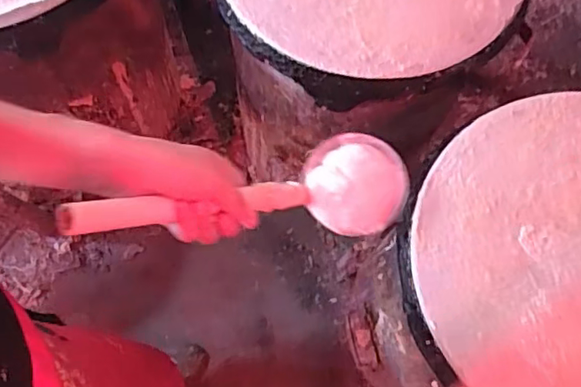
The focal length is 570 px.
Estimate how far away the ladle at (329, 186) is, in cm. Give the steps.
Opposite edges: (62, 204), (405, 204)
Actual size ≈ 27.7 cm
Size in pixels = 405 − 62 = 343 px
Distance = focal length × actual size ÷ size in pixels = 570 × 27.7 ÷ 343 = 46.0 cm
